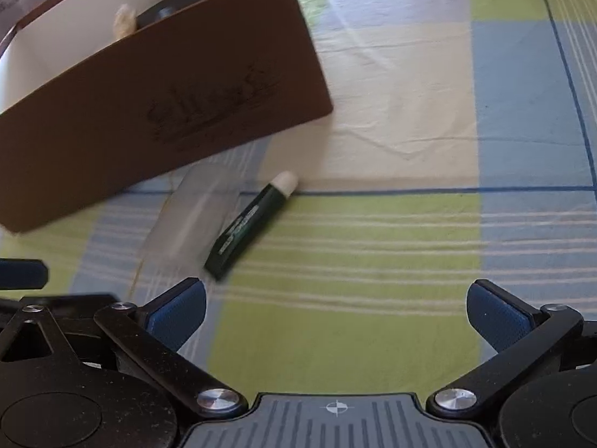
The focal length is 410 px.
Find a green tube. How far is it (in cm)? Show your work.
Position in the image: (245, 226)
Opposite edges: (208, 272), (292, 173)
Apparent size = √((292 - 208)² + (272 - 173)²) = 130 px
Actual size ≈ 8.3 cm
Distance from the camera = focal length × actual size / apparent size = 410 × 8.3 / 130 = 26.2 cm
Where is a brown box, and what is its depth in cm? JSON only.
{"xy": [174, 114], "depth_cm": 25.7}
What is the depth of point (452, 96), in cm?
27.8
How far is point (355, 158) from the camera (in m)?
0.27
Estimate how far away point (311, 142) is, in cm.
28.5
